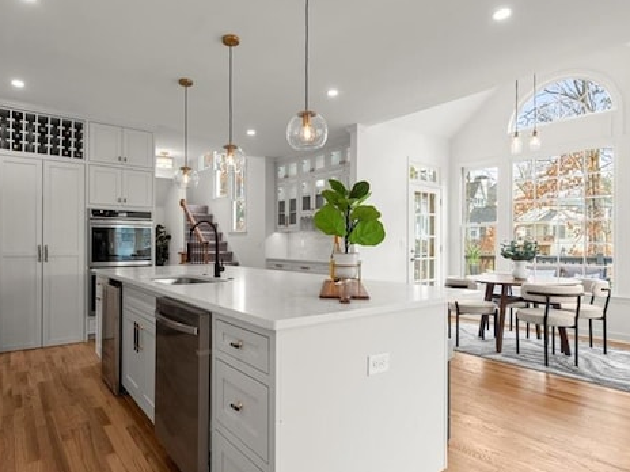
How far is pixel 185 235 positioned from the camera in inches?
350

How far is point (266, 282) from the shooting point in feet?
8.28

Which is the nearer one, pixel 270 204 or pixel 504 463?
pixel 504 463

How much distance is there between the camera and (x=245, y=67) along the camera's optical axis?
11.8 feet

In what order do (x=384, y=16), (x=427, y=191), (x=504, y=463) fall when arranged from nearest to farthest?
(x=504, y=463), (x=384, y=16), (x=427, y=191)

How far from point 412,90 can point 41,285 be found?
14.8 feet

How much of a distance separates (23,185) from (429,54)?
14.0ft

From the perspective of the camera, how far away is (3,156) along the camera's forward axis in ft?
13.5

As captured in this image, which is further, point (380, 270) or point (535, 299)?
point (380, 270)

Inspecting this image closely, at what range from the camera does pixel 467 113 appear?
264 inches

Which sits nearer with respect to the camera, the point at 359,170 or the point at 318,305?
the point at 318,305

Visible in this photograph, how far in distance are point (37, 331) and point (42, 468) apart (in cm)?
285

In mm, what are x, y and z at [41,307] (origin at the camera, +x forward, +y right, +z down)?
(4286, -3049, 794)

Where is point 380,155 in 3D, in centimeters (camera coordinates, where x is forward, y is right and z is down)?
(582, 90, -112)

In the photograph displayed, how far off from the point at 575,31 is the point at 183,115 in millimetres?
3890

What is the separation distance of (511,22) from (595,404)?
2787 millimetres

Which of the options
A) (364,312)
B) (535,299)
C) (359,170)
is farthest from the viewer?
(359,170)

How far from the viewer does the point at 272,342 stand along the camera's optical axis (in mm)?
1357

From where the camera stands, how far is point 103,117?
472cm

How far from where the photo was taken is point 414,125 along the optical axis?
623cm

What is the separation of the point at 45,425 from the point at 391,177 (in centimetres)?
494

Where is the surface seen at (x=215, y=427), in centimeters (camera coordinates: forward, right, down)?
(166, -42, 81)

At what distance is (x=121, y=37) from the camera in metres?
2.97
